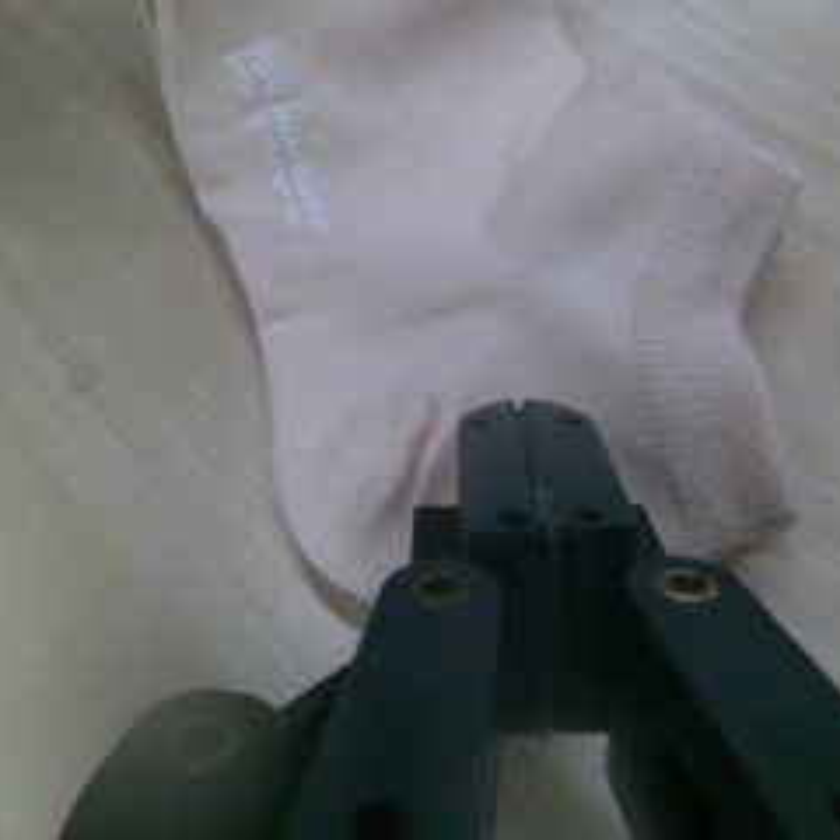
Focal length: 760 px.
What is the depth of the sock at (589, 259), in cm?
12.1
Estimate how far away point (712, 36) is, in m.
0.178
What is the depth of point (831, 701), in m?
0.054
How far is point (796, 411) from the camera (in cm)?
12.6
